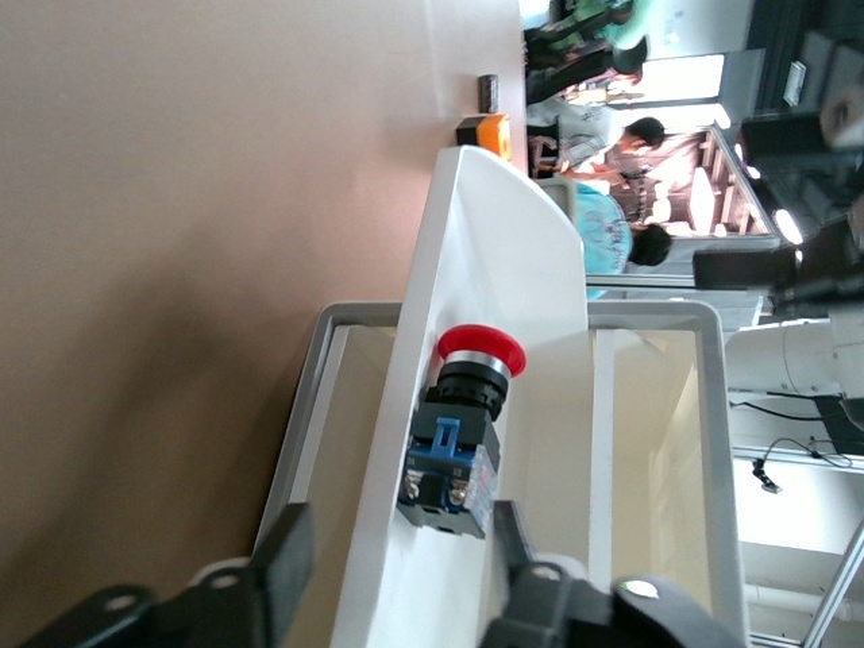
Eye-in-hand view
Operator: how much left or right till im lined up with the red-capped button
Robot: Right: 29 millimeters
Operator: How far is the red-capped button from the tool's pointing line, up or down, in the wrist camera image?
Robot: Up: 54 millimeters
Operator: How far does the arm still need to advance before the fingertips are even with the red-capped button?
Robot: 56 millimeters
